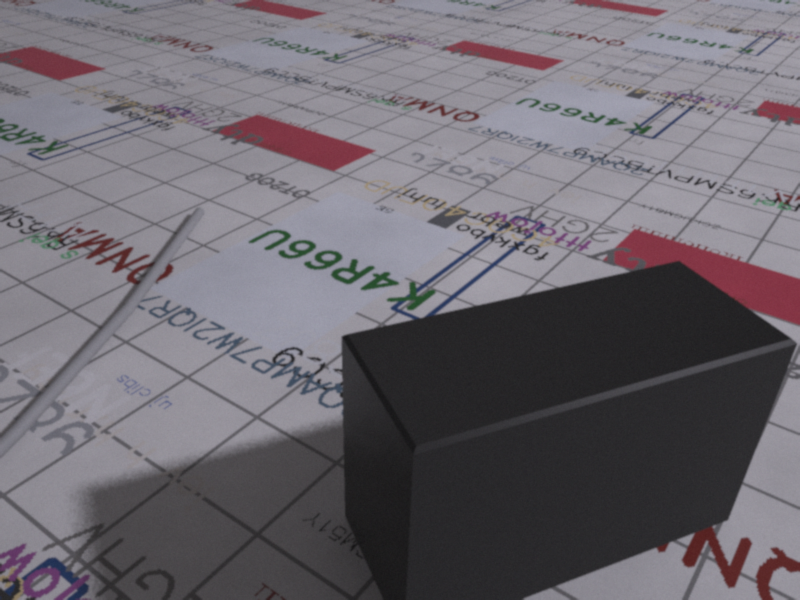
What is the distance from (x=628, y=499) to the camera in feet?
0.591

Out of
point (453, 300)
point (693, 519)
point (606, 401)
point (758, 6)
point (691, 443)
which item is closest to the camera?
point (606, 401)

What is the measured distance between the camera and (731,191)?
1.302ft

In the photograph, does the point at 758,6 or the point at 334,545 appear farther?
the point at 758,6

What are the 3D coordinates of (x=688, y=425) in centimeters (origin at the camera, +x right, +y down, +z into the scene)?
(6.7, 2.9, 17.4)

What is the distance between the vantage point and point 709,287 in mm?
192

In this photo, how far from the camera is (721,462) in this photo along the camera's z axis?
7.44 inches

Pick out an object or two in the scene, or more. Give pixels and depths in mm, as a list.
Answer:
- block (551, 431): 154 mm

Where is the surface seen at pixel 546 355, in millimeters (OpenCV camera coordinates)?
(33, 12, 166)

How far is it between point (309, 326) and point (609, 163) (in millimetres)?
228

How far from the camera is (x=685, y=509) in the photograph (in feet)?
0.638

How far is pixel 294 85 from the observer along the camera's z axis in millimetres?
531

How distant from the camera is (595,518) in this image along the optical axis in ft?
0.586

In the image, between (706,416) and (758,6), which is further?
(758,6)

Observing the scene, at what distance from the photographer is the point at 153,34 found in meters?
0.641

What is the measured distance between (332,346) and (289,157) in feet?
0.594

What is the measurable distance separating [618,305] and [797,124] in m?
0.387

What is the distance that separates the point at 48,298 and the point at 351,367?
0.179 m
